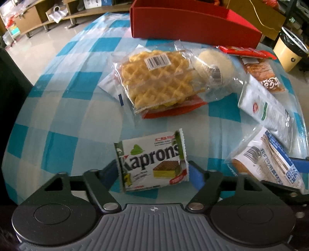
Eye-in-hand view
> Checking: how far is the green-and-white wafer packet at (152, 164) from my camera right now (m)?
0.139 meters
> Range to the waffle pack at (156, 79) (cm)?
14.4 centimeters
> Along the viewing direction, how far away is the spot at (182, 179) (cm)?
14.0 centimeters
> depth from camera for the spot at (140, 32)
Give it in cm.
23.0 centimeters
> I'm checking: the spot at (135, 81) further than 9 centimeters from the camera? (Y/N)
Y
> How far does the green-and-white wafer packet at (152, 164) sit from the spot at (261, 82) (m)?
0.231 meters
